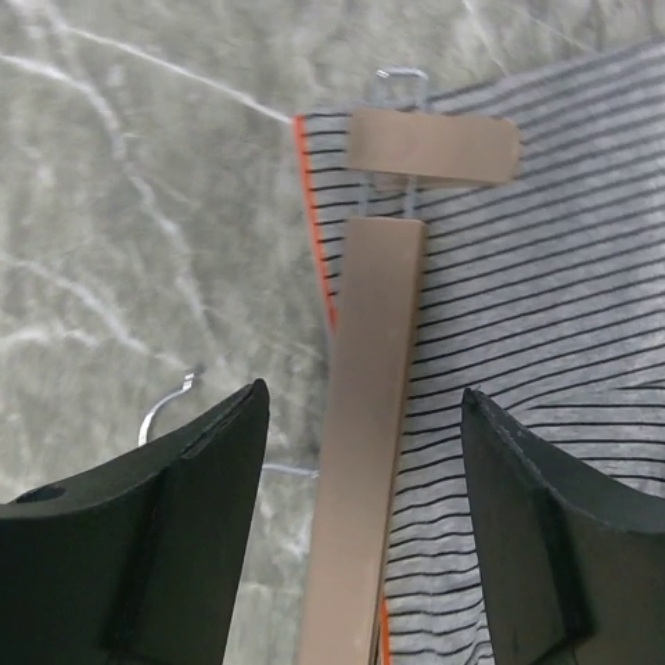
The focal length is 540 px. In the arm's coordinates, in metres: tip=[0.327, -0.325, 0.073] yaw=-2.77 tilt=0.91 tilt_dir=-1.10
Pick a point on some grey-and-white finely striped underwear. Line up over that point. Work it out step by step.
Grey-and-white finely striped underwear: at (632, 294)
Where the gripper would land: (385, 389)
Gap right in the image ≈ 0.088 m
Gap up in the image ≈ 0.036 m
Image right, in the arm's axes = (cos(yaw), sin(yaw)) = (cos(-2.77), sin(-2.77)) = (-0.932, -0.363)
Image up, in the arm's axes = (-sin(yaw), cos(yaw)) = (0.363, -0.932)
Move = gap right × image right + gap up × image up = 0.088 × (-0.932, -0.363) + 0.036 × (0.363, -0.932) = (-0.069, -0.065) m
Goal = tip + move = (0.327, -0.325) + (-0.069, -0.065) = (0.258, -0.390) m
Length of the move = √((-0.069)² + (-0.065)²) = 0.095 m
Lined up before moving (within 0.02 m)? 0.095 ≥ 0.02, so no
